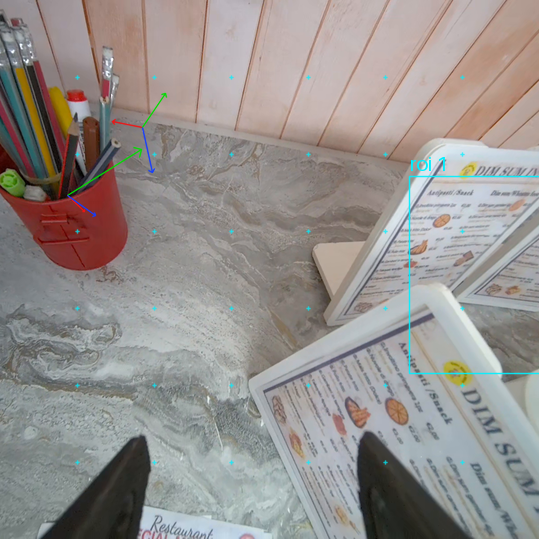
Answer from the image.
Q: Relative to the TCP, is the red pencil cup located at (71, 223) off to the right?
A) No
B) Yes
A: A
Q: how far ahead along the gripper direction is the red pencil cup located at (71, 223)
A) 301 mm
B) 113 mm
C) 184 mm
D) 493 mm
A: C
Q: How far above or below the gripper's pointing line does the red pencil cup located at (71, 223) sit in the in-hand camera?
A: Up 9 mm.
